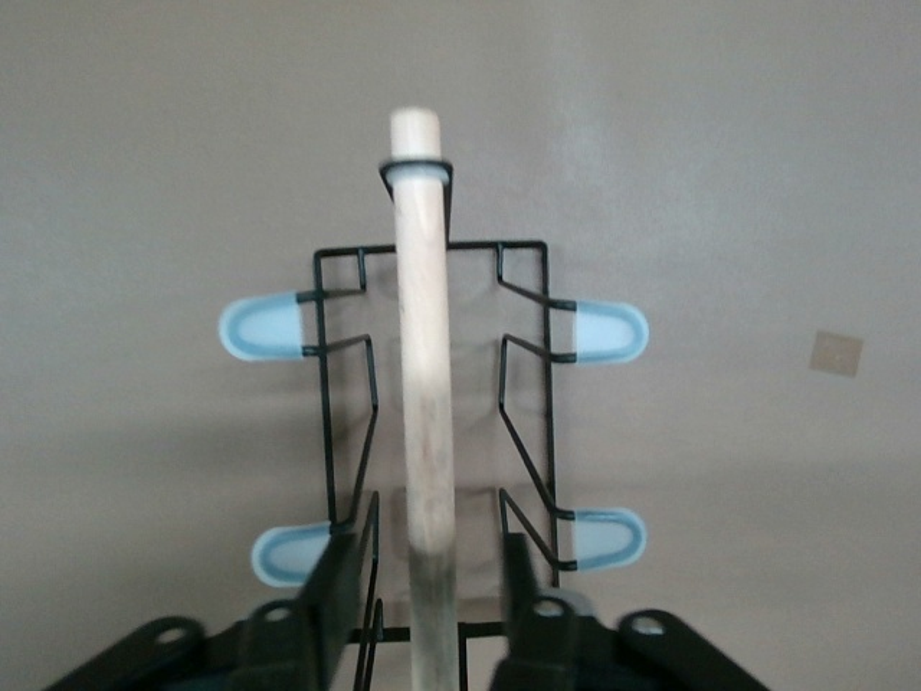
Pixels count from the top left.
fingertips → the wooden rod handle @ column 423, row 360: 60 mm
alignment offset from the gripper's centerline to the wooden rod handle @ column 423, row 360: 2 mm left and 59 mm up
